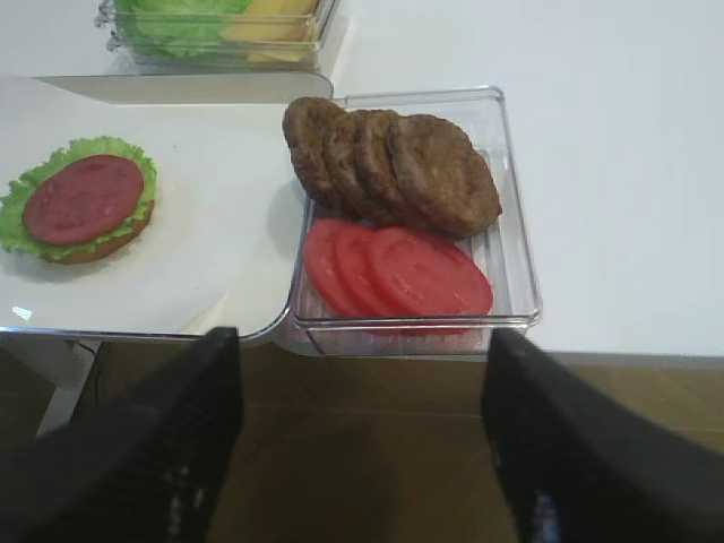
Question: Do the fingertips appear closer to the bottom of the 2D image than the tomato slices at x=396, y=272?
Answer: Yes.

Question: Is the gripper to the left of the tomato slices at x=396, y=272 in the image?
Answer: yes

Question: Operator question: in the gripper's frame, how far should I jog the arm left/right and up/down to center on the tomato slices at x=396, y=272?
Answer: Move 0.8 inches to the right and 2.2 inches down.

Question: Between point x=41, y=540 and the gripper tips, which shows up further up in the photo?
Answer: In the photo, the gripper tips appear further up.

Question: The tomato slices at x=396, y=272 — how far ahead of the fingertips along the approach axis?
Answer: 7.2 inches along the approach axis.

